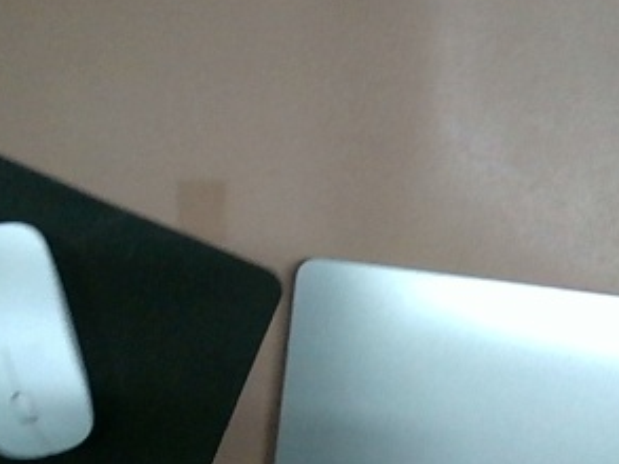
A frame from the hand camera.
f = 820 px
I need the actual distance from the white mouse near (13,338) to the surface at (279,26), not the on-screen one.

7.5 inches

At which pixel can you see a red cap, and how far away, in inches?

No red cap in view, so I can't say.

